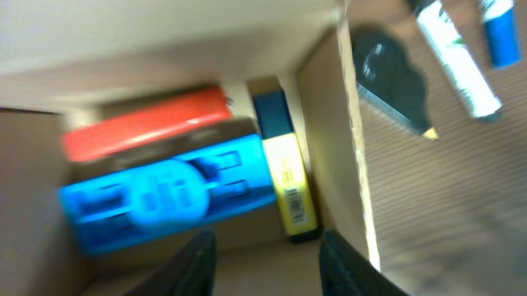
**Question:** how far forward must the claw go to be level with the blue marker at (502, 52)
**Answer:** about 14.4 cm

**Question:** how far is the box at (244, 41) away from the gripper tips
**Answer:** about 8.5 cm

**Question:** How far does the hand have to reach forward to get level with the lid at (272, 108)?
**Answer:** about 11.3 cm

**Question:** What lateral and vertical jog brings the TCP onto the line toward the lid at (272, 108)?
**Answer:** right by 0.6 cm; up by 1.4 cm

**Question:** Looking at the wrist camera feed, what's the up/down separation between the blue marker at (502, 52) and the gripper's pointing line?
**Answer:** up by 4.9 cm

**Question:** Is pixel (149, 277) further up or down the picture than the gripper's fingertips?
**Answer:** down

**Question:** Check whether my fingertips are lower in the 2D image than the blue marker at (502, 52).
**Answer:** yes

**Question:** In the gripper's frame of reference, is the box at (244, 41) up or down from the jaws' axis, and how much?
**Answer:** up by 6.3 cm

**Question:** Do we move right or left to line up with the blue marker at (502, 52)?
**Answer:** right

